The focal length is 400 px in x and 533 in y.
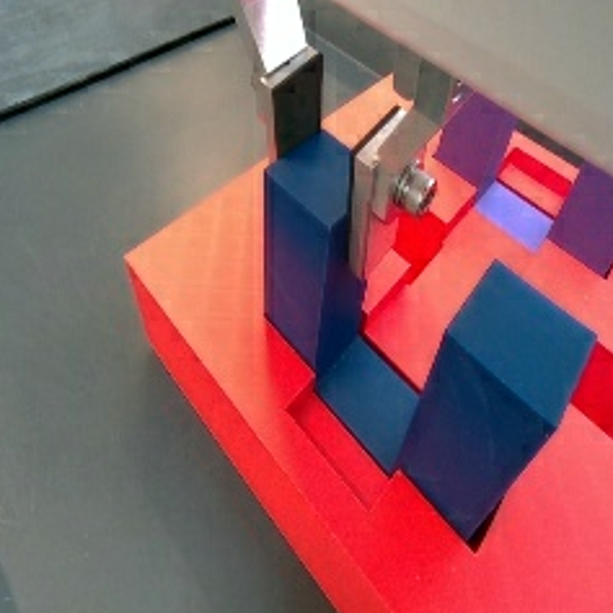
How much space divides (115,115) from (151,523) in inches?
10.28

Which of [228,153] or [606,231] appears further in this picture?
[228,153]

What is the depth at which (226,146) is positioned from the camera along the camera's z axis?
0.322 m

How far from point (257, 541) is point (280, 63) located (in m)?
0.148

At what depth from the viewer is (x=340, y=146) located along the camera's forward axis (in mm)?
148

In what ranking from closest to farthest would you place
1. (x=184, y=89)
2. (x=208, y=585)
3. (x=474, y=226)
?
1. (x=208, y=585)
2. (x=474, y=226)
3. (x=184, y=89)

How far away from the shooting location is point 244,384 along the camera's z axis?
15.8 cm

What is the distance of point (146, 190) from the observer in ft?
0.952

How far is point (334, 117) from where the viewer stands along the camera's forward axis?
0.256 metres

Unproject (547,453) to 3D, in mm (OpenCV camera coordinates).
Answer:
(91, 42, 151)

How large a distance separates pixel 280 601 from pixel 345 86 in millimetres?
330

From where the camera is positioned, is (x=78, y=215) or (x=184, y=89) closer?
(x=78, y=215)

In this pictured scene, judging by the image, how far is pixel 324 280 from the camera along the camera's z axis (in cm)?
14.0

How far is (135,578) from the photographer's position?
171 mm

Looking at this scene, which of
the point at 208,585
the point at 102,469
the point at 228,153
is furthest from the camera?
the point at 228,153

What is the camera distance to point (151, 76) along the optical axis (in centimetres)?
36.6

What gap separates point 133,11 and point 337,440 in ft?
1.205

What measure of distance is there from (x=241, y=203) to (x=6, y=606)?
0.164 m

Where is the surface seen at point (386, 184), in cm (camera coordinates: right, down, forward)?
(2.2, -2.5, 11.1)

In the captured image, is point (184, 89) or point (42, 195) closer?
point (42, 195)

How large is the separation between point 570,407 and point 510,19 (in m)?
0.140

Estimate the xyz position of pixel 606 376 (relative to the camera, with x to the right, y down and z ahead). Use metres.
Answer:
(0.137, 0.024, 0.183)

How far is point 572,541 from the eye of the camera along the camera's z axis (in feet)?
0.446
